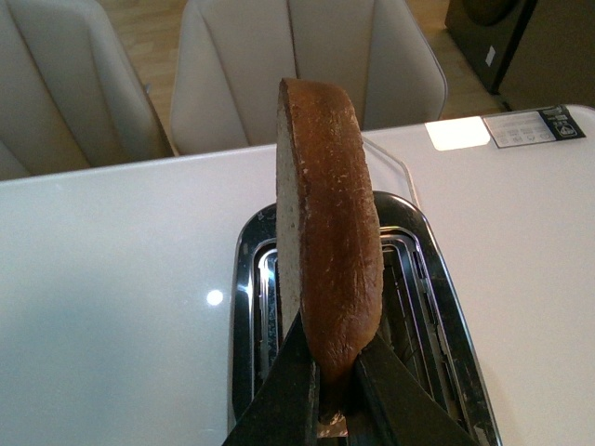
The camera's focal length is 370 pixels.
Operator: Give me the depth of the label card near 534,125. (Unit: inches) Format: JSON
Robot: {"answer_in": 22.6}
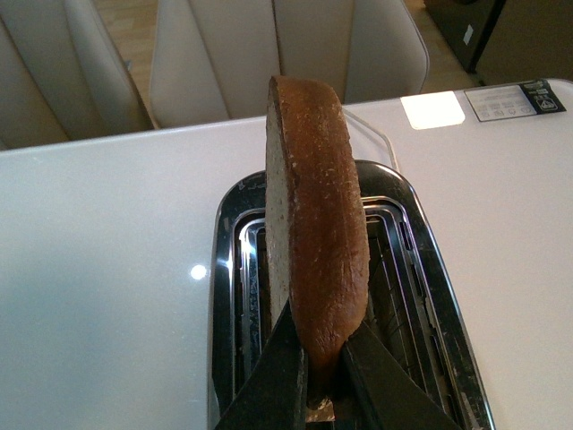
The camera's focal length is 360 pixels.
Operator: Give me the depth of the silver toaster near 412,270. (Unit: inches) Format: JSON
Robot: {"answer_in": 8.9}
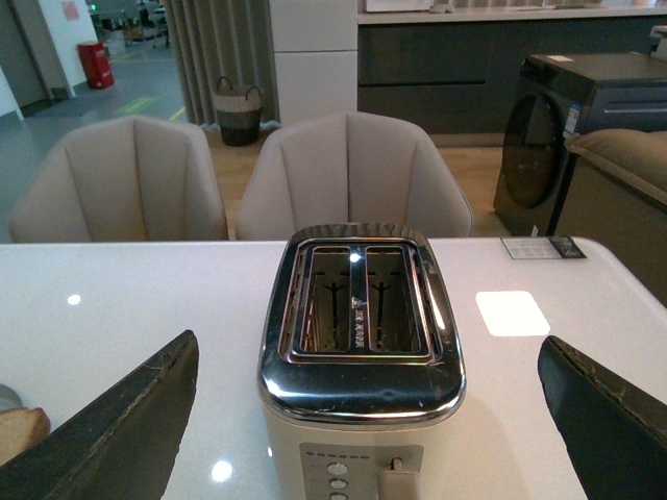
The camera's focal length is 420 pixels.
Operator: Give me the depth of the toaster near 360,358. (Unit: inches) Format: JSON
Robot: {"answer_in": 11.5}
